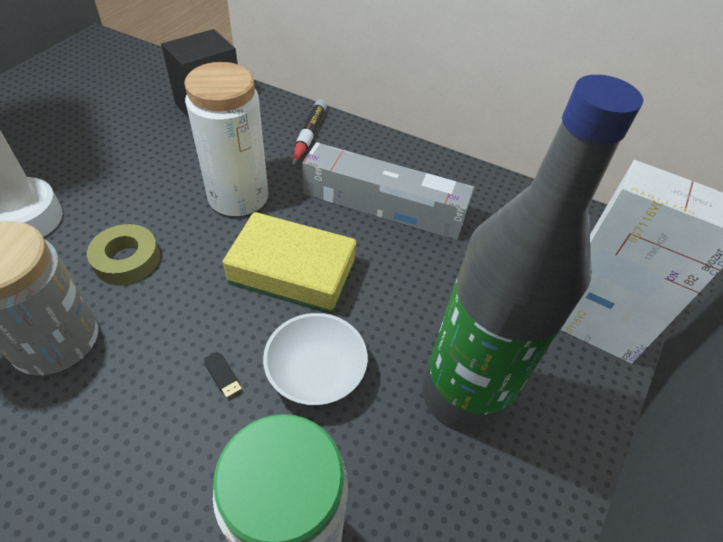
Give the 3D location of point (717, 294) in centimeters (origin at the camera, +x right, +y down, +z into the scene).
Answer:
(22.2, 1.4, 32.8)

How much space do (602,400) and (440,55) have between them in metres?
0.735

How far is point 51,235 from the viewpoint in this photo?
554 millimetres

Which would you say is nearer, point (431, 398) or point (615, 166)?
point (431, 398)

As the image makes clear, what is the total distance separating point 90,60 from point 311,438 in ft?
2.367

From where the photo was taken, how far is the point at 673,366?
0.334 metres

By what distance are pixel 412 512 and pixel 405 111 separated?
880mm

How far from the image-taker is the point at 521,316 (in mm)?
310

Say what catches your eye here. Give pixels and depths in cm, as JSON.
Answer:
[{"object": "bowl", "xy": [314, 359], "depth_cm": 47.7}, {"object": "bottle", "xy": [527, 266], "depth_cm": 29.2}, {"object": "jar", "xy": [281, 483], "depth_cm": 26.9}]

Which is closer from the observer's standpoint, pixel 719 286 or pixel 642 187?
pixel 719 286

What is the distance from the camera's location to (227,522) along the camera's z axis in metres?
0.257

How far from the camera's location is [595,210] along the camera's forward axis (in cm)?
63.1

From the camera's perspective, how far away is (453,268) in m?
0.560

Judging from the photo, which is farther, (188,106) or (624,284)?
(188,106)

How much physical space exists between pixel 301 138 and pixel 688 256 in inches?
17.34

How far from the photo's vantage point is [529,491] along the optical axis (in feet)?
1.374

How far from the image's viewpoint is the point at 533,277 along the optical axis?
29.3cm

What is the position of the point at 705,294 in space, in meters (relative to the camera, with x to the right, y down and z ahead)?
(0.366, 0.024, 0.559)
